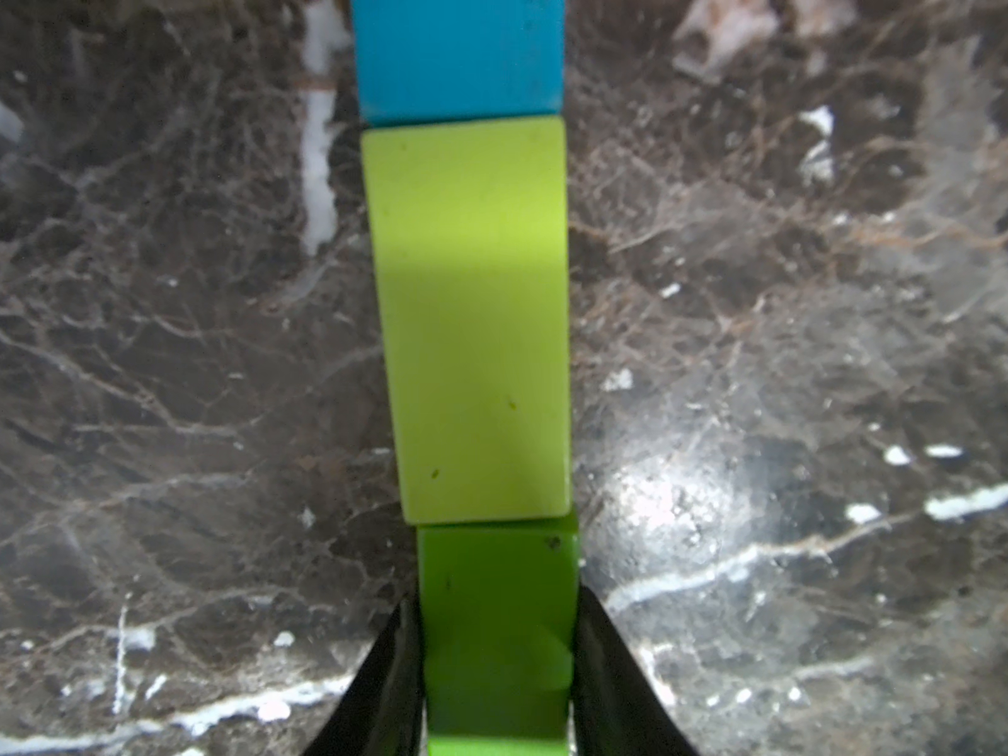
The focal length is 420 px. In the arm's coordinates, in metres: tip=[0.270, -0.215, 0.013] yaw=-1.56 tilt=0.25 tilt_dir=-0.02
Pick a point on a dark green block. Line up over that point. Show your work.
Dark green block: pixel (497, 628)
Going straight down, the gripper lands at: (489, 606)
Gap right in the picture ≈ 0.001 m
Gap up in the picture ≈ 0.008 m, after correcting for the viewing angle (in raw pixels, the point is below the landing spot)
Picture right, in the arm's axes = (cos(yaw), sin(yaw)) = (cos(-1.56), sin(-1.56)) = (0.011, -1.000)
Picture up, in the arm's axes = (-sin(yaw), cos(yaw)) = (1.000, 0.011)
Move = gap right · picture right + gap up · picture up = 0.001 · (0.011, -1.000) + 0.008 · (1.000, 0.011) = (0.008, -0.001) m
Target = tip + move = (0.270, -0.215) + (0.008, -0.001) = (0.278, -0.216) m
Length of the move = √(0.008² + (-0.001)²) = 0.008 m
Lined up before the move (within 0.02 m)? 0.008 < 0.02, so yes
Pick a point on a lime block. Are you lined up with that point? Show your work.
Lime block: pixel (472, 314)
Going straight down, the gripper lands at: (489, 606)
Gap right in the picture ≈ -0.003 m
Gap up in the picture ≈ 0.063 m
Picture right, in the arm's axes = (cos(yaw), sin(yaw)) = (cos(-1.56), sin(-1.56)) = (0.011, -1.000)
Picture up, in the arm's axes = (-sin(yaw), cos(yaw)) = (1.000, 0.011)
Move = gap right · picture right + gap up · picture up = -0.003 · (0.011, -1.000) + 0.063 · (1.000, 0.011) = (0.063, 0.004) m
Target = tip + move = (0.270, -0.215) + (0.063, 0.004) = (0.333, -0.211) m
Length of the move = √(0.063² + 0.004²) = 0.063 m
Lined up (within 0.02 m)? 0.063 ≥ 0.02, so no
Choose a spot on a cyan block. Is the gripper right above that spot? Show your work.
Cyan block: pixel (457, 58)
Going straight down, the gripper lands at: (489, 606)
Gap right in the picture ≈ -0.004 m
Gap up in the picture ≈ 0.096 m
Picture right, in the arm's axes = (cos(yaw), sin(yaw)) = (cos(-1.56), sin(-1.56)) = (0.011, -1.000)
Picture up, in the arm's axes = (-sin(yaw), cos(yaw)) = (1.000, 0.011)
Move = gap right · picture right + gap up · picture up = -0.004 · (0.011, -1.000) + 0.096 · (1.000, 0.011) = (0.096, 0.005) m
Target = tip + move = (0.270, -0.215) + (0.096, 0.005) = (0.366, -0.210) m
Length of the move = √(0.096² + 0.005²) = 0.096 m
Lined up (within 0.02 m)? 0.096 ≥ 0.02, so no
